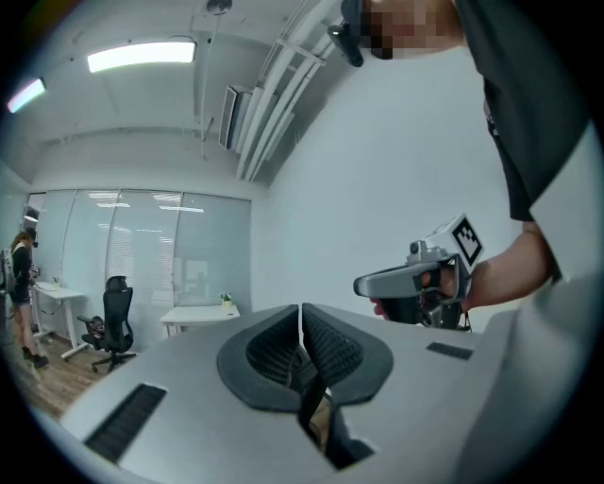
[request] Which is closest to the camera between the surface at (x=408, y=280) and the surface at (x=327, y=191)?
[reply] surface at (x=408, y=280)
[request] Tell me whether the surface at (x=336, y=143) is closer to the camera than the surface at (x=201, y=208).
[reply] yep
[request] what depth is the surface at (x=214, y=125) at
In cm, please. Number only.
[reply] 167
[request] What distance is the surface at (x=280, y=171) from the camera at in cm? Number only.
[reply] 194
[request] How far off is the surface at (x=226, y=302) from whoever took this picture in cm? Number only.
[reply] 163
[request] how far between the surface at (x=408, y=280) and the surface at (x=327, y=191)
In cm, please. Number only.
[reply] 104
